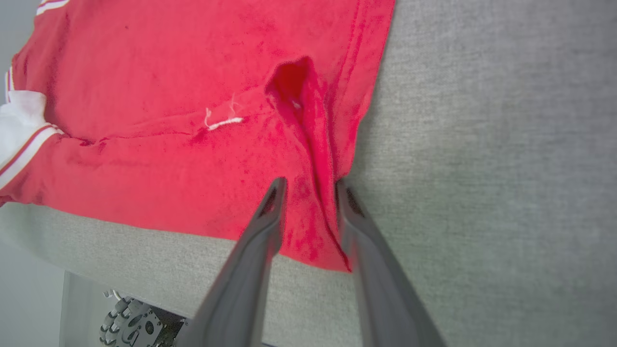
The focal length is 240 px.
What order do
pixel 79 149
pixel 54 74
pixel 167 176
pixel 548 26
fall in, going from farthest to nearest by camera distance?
pixel 54 74 > pixel 79 149 > pixel 167 176 > pixel 548 26

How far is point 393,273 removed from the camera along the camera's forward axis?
2.61 inches

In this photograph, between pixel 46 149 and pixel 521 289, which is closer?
pixel 521 289

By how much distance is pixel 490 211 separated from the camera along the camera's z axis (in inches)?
3.99

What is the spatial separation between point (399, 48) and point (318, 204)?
8.8 centimetres

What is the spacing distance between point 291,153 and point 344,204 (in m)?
0.050

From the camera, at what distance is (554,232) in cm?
9.4

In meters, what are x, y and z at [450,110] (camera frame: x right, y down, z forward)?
(0.066, -0.028, 0.107)

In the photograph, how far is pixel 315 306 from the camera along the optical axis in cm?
13.2

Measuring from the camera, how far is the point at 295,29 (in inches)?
5.13

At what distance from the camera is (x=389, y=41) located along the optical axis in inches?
4.58

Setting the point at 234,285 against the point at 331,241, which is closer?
the point at 234,285

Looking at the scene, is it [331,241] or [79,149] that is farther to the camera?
[79,149]

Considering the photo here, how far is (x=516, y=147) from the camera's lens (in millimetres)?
98

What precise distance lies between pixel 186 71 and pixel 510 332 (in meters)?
0.239

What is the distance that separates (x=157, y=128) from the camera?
0.174m

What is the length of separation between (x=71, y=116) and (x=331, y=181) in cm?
26.5

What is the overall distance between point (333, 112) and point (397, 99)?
32 millimetres

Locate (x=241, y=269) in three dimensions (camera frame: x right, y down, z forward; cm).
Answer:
(-1.9, 2.9, 6.9)

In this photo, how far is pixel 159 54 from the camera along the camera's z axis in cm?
17.3

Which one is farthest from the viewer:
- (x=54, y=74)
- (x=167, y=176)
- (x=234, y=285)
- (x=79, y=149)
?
(x=54, y=74)

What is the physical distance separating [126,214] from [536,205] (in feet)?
0.858

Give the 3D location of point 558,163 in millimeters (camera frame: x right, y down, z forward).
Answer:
(105, -3, 93)
